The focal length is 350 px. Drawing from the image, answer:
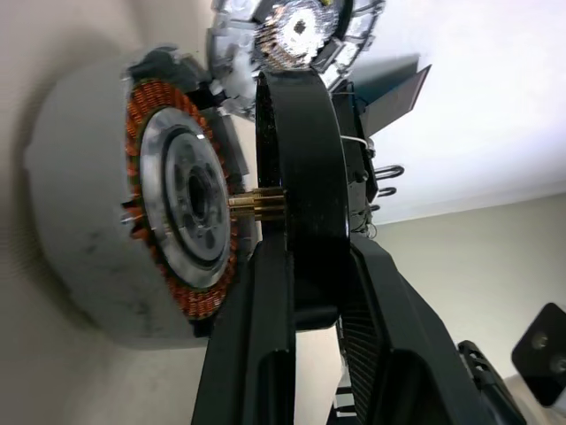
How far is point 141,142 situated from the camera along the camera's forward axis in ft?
0.300

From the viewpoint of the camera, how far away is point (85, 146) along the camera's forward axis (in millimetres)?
80

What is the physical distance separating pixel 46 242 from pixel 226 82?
0.092m

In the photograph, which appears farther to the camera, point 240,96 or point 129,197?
point 240,96

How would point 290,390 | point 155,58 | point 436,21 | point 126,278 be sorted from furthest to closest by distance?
point 436,21
point 155,58
point 126,278
point 290,390

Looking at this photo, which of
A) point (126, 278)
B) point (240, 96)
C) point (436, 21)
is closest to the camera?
point (126, 278)

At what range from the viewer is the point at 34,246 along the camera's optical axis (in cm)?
8.3

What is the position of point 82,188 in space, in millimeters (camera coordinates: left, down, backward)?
(45, -7, -79)

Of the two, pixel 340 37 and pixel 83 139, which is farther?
pixel 340 37

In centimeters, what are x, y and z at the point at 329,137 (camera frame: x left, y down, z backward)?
(-1.2, -1.9, -8.4)

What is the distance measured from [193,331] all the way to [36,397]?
0.037 metres

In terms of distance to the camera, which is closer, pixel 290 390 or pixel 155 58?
pixel 290 390

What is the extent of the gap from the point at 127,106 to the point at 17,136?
0.028 meters

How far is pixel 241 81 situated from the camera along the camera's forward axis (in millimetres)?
146

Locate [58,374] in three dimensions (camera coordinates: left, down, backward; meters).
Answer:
(0.054, 0.038, -0.083)

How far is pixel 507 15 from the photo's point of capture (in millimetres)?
872

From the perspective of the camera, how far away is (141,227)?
0.084 m

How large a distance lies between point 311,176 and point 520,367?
0.184 metres

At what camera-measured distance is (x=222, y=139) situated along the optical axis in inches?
5.99

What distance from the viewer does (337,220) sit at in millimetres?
78

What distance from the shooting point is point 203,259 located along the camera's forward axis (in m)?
0.112

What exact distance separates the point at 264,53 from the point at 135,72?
0.064 meters

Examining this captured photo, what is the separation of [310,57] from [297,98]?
8.8cm
